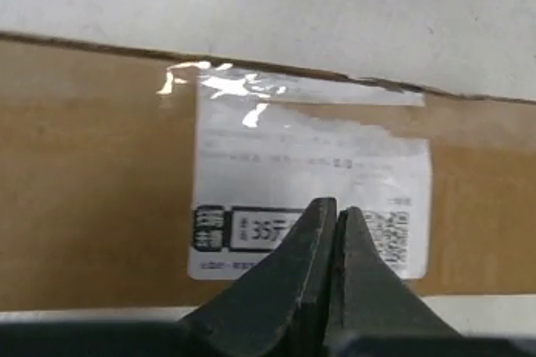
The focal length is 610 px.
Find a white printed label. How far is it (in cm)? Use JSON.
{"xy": [272, 158], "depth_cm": 18.2}
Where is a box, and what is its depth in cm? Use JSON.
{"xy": [59, 173], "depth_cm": 16.1}
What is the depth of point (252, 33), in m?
0.26
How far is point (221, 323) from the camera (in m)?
0.08
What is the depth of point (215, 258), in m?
0.17
